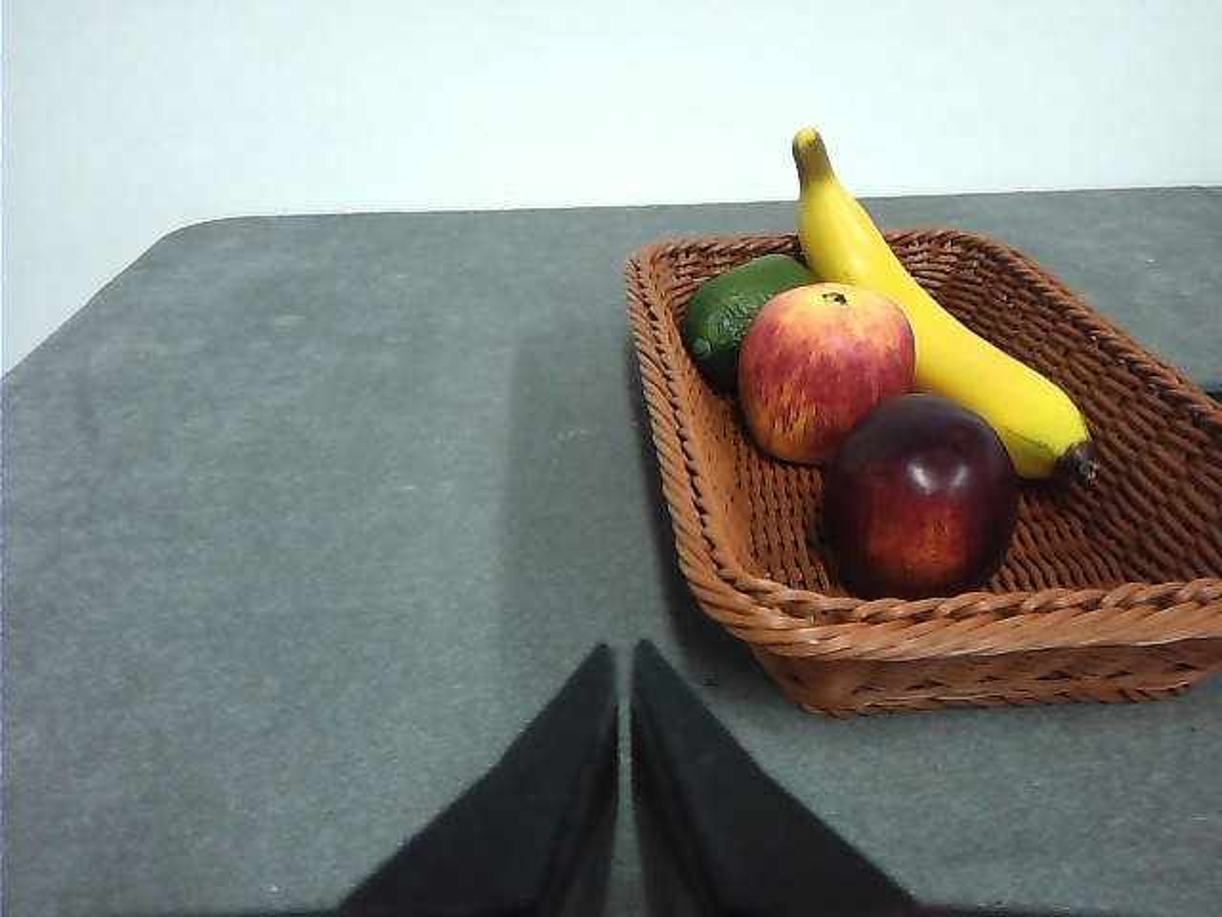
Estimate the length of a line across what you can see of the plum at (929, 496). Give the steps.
True span ≈ 6.1 cm
Opposite edges: (823, 496), (1018, 496)
Span in the image = 1018 − 823 = 195 px
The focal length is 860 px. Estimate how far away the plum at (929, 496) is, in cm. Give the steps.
Depth = focal length × true span ÷ span in the image = 860 × 6.1 ÷ 195 = 26.9 cm
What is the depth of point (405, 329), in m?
0.50
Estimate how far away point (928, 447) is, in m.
0.27
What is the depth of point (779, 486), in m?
0.35
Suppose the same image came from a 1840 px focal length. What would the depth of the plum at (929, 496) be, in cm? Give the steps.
Depth = focal length × true span ÷ span in the image = 1840 × 6.1 ÷ 195 = 57.6 cm
